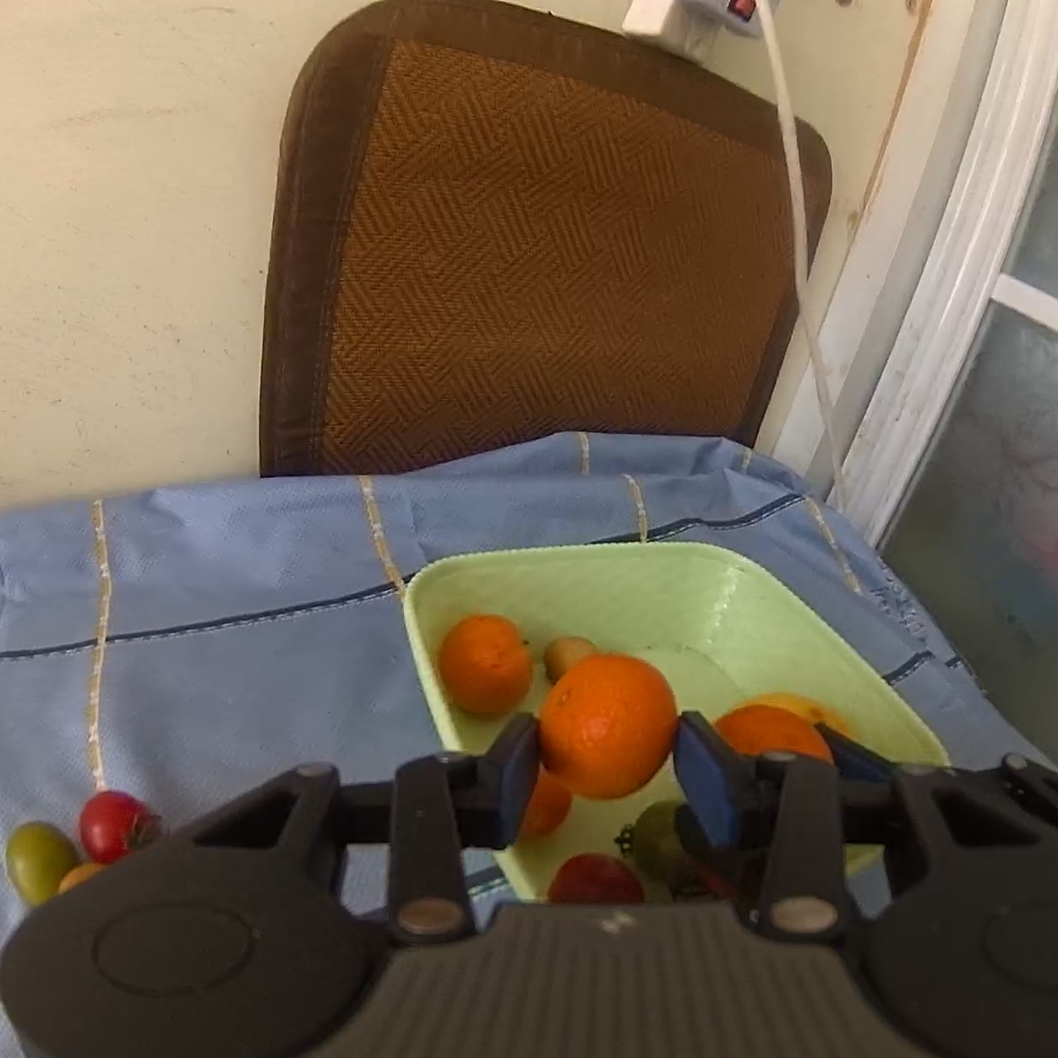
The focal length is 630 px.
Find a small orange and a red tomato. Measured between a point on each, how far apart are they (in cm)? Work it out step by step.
Small orange: pixel (608, 718), depth ≈ 14.2 cm
Red tomato: pixel (115, 821), depth ≈ 13.3 cm
Offset across the image ≈ 15.3 cm
Depth offset = 14.2 - 13.3 = 0.9 cm
Straight-line distance = √(offset across the image² + depth offset²) = √(15.3² + 0.9²) = 15.3 cm
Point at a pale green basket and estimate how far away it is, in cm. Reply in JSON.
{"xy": [720, 627], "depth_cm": 30.8}
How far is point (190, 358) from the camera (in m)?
0.256
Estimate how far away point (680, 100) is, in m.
0.280
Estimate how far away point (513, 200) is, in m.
0.283
